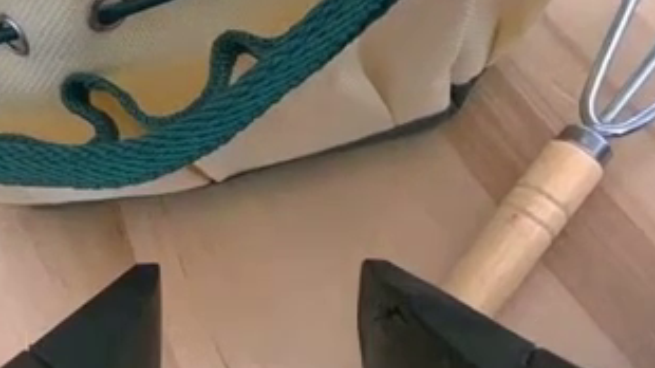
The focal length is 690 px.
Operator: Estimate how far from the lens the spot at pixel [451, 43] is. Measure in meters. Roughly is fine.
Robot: 0.18
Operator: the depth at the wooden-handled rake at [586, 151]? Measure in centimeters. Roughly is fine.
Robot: 21
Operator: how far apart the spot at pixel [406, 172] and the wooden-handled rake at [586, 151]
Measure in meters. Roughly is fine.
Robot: 0.05
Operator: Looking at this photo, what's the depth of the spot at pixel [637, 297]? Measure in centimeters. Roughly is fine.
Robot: 21
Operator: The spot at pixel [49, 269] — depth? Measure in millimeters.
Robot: 233
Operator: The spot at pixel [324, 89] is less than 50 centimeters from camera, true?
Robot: yes
